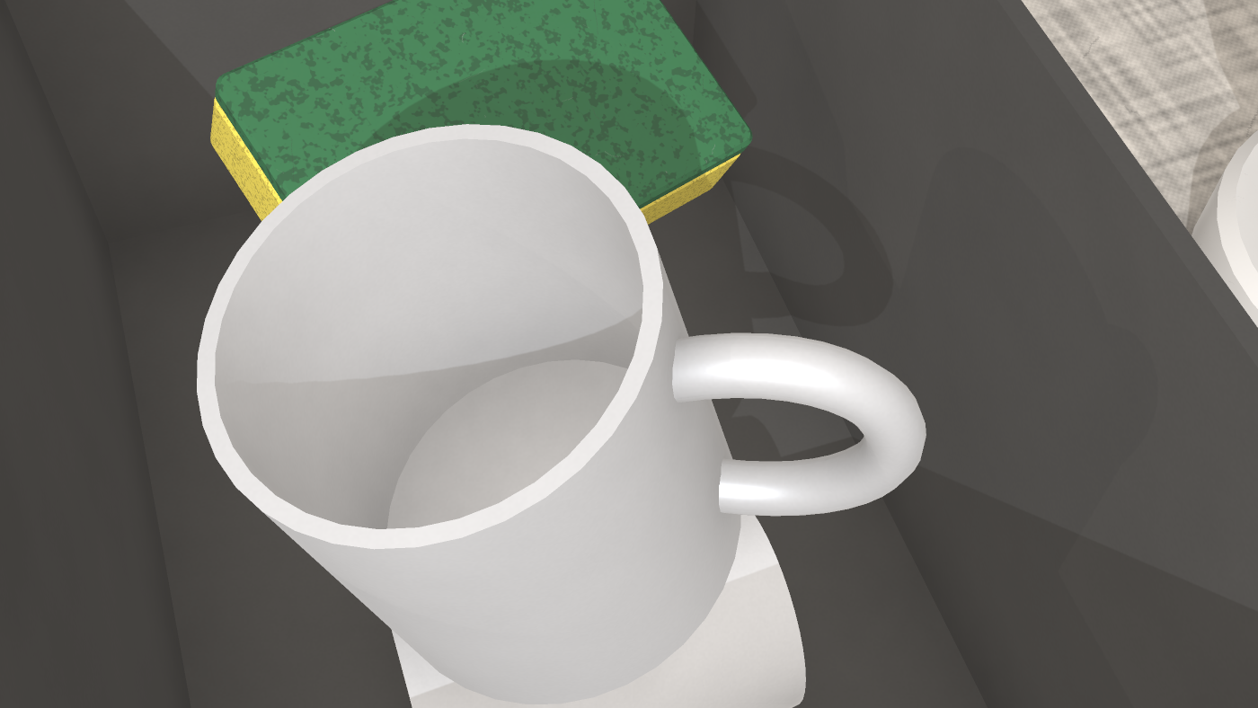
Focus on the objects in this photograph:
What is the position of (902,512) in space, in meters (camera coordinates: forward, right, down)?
(0.392, 0.074, 0.043)

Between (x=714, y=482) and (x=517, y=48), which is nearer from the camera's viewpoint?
(x=714, y=482)

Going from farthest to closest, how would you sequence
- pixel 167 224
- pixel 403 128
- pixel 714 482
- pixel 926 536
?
pixel 167 224, pixel 926 536, pixel 403 128, pixel 714 482

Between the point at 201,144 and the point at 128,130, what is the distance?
0.022 metres

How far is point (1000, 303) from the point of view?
306mm

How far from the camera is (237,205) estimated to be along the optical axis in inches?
17.89

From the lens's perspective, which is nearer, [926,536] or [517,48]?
[517,48]

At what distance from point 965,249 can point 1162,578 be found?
0.082m

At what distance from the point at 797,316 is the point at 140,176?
200 millimetres

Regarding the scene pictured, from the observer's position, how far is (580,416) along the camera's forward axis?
11.63 inches

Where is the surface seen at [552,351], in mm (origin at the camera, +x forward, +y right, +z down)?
(300, -16, 0)

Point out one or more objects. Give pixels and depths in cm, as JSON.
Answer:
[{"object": "mug", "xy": [482, 378], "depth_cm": 30.2}]

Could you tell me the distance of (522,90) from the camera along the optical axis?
1.088 ft

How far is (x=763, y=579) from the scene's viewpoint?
0.320m

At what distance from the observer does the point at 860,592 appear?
1.270ft

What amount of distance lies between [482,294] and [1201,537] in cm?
13.8

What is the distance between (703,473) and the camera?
0.807 feet

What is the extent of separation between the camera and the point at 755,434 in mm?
415
